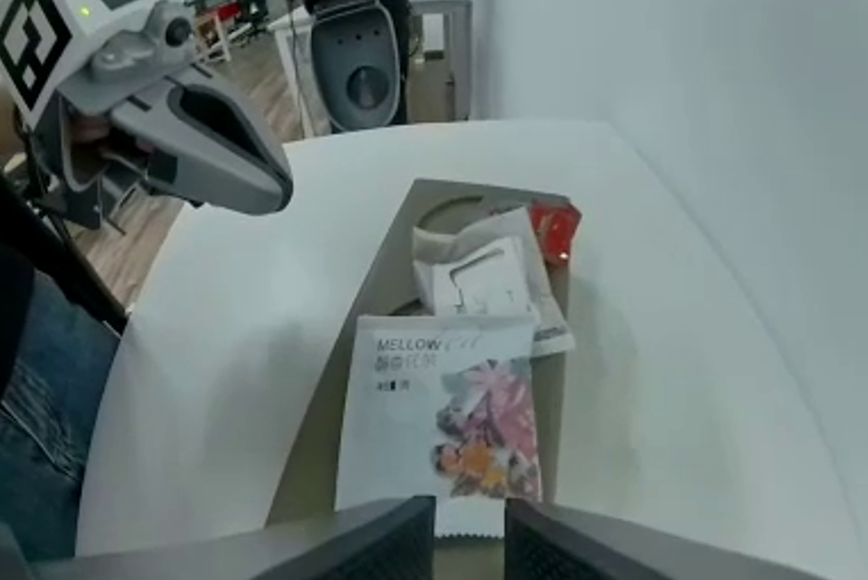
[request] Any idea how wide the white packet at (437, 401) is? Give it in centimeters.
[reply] 8.4 centimeters
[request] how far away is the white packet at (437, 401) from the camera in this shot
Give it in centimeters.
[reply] 14.2 centimeters
